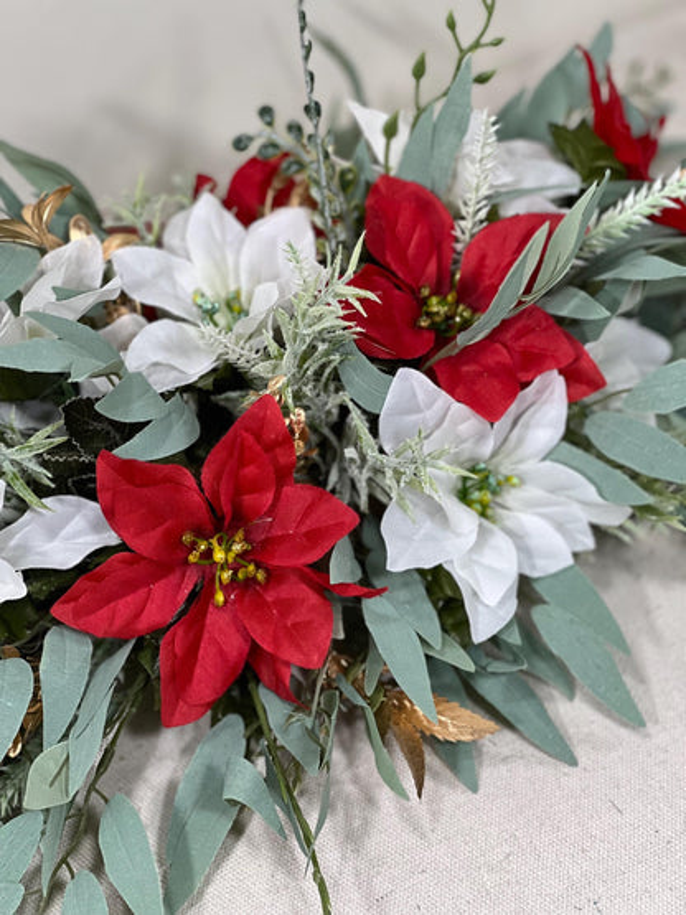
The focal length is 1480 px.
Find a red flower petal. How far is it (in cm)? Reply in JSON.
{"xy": [126, 597], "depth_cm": 61.4}
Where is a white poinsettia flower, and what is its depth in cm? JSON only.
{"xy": [492, 498], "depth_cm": 69.6}
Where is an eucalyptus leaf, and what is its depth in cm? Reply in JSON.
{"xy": [202, 811], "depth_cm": 63.0}
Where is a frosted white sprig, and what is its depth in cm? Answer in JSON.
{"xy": [477, 182], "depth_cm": 66.5}
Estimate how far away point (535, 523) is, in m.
0.687
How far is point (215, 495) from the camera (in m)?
0.627
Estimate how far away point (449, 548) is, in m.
0.653
